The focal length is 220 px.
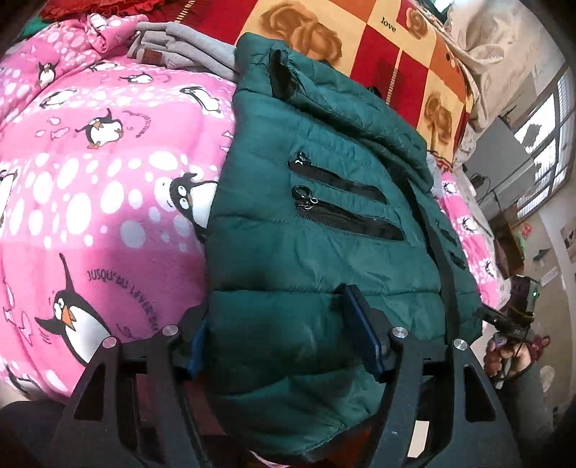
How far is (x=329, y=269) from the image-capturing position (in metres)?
0.12

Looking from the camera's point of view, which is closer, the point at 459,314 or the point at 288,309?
the point at 288,309

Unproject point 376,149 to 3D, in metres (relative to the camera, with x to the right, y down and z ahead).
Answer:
(0.135, -0.127, 0.290)

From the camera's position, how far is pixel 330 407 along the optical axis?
0.09 m

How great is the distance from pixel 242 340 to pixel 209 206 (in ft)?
0.28

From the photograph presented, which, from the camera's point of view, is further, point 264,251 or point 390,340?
point 264,251

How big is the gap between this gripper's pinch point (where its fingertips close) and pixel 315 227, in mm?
44

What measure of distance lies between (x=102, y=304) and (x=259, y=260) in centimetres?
8.2

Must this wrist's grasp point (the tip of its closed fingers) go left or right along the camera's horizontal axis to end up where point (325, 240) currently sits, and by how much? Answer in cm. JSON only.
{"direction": "right", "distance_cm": 2.5}

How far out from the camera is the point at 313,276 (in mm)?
113

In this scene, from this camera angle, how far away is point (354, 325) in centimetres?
9.3

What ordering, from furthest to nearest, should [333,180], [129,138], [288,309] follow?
[333,180] > [129,138] > [288,309]

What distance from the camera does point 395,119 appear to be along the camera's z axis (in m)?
0.36

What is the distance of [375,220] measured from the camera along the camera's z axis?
17.5 cm

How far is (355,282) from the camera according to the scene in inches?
4.97

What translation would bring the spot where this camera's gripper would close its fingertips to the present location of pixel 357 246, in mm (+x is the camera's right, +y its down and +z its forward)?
(49, -28, 14)

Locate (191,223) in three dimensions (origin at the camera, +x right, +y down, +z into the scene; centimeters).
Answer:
(-5.4, -0.7, 12.0)

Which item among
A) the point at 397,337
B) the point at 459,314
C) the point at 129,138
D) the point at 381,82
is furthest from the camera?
the point at 381,82

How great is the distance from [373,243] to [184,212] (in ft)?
0.43

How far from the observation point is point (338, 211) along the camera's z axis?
0.15 meters

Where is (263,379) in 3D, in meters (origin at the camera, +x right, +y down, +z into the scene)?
(-0.010, 0.064, 0.083)

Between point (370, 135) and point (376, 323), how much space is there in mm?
267

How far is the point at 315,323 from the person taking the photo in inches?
3.94

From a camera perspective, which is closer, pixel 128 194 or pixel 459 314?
pixel 128 194

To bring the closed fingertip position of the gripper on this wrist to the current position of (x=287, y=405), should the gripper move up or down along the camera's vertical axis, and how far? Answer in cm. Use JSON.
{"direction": "down", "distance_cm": 4.4}

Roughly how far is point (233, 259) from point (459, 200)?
0.73 m

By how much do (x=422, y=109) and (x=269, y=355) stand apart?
0.76m
